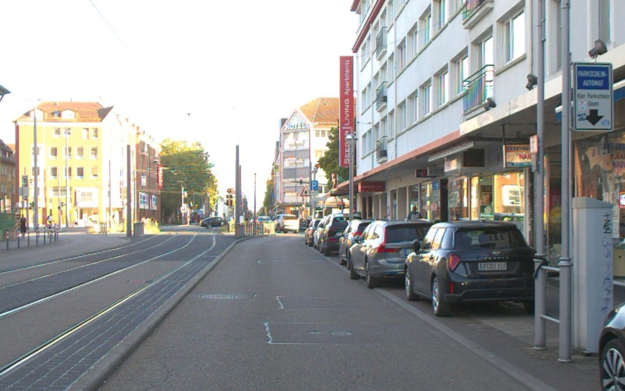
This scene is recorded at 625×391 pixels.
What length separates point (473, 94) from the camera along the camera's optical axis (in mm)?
27519

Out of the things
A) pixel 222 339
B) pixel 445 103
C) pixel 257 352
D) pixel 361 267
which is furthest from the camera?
pixel 445 103

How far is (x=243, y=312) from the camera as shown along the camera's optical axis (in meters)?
13.7

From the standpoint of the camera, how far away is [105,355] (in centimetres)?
881

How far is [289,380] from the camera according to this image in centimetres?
807

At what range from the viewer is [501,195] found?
80.7ft

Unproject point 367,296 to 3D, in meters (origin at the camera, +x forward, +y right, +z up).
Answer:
(16.90, 1.09, -1.93)

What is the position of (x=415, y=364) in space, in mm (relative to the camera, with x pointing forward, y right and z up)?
(9082, 1111, -1739)

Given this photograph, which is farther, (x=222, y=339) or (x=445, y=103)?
(x=445, y=103)

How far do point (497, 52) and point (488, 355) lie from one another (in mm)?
16435

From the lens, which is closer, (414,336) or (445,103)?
(414,336)

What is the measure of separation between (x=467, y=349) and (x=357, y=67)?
5065cm

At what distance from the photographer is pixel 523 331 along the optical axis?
11309 mm

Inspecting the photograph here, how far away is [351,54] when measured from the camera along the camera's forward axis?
61.4 metres

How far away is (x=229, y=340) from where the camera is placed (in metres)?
10.6

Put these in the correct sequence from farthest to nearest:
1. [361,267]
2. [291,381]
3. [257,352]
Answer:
[361,267], [257,352], [291,381]

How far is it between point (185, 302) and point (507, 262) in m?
5.84

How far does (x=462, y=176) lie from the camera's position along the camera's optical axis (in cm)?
2883

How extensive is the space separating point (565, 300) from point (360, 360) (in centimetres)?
228

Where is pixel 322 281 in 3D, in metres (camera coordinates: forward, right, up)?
(20.64, 0.25, -2.02)

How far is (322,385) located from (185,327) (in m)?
4.39

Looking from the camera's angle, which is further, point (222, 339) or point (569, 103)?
point (222, 339)

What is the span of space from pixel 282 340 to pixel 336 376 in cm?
247
